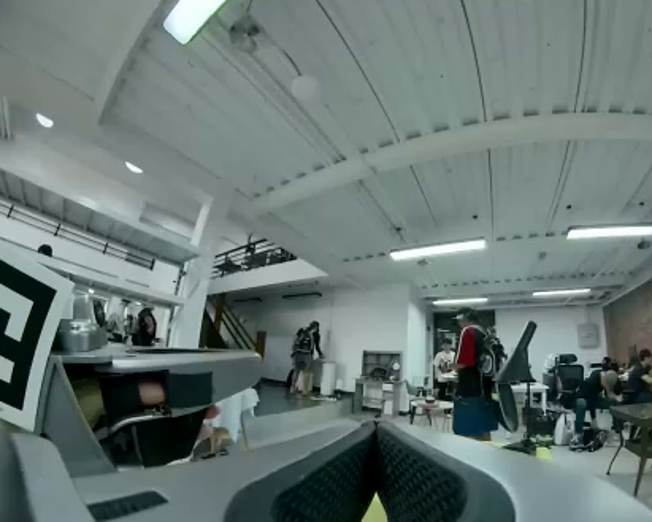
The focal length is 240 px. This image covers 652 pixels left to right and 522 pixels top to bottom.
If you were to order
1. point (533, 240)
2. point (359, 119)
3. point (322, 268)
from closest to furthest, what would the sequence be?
1. point (359, 119)
2. point (533, 240)
3. point (322, 268)

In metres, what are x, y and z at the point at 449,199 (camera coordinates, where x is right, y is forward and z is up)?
(1.376, 2.519, 0.760)

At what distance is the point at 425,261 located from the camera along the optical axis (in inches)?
129.22

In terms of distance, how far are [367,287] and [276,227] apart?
9.251 ft

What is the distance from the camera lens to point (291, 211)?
3298mm

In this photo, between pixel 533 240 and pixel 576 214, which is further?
pixel 533 240

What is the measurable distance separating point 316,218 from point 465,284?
3.759 meters

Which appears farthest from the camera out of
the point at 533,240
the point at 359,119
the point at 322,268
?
the point at 322,268

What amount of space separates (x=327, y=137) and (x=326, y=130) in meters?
0.075

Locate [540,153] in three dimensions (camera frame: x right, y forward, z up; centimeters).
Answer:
(185.2, 161.4, 110.5)

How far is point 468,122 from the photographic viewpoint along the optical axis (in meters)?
1.655

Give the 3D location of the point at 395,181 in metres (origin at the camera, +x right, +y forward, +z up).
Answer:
(0.713, 2.483, 0.866)

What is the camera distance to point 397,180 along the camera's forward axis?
8.060 feet

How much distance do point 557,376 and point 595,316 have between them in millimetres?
3010

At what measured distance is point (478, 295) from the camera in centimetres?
462.9

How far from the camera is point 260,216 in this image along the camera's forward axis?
3.260 meters

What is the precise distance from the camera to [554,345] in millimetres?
3874

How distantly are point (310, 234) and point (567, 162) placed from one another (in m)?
3.360

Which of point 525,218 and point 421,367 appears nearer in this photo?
point 525,218

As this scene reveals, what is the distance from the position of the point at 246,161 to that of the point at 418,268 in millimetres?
3447

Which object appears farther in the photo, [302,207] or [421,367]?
[421,367]

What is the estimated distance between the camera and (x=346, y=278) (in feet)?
16.009

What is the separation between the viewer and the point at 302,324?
596.3cm
